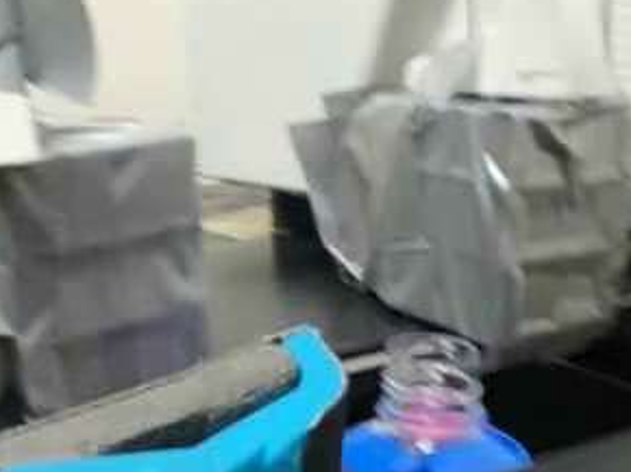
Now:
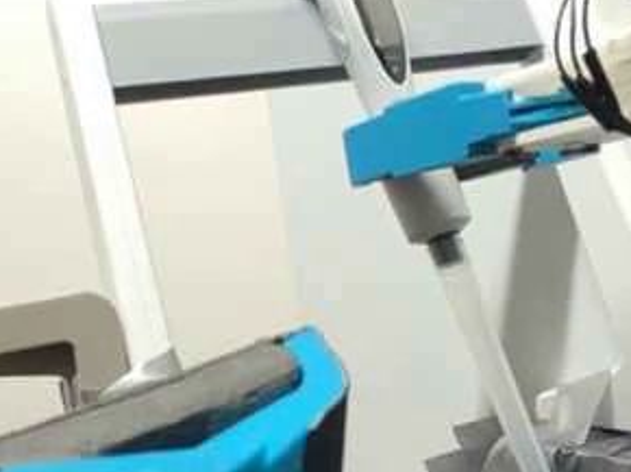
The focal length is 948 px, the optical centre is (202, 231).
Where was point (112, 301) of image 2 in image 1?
out of view
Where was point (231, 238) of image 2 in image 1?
out of view
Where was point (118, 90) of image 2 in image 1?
out of view
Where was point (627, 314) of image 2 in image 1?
out of view
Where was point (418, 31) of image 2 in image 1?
out of view
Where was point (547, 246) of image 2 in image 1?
out of view
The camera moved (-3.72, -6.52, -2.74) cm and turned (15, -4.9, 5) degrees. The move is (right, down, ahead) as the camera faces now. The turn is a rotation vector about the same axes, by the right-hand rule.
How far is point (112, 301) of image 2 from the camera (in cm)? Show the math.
Same point in image 1: out of view, so can't triangulate
Estimated depth: about 42.0 cm
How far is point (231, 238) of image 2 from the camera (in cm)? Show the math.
Same point in image 1: out of view, so can't triangulate
Estimated depth: about 127.6 cm
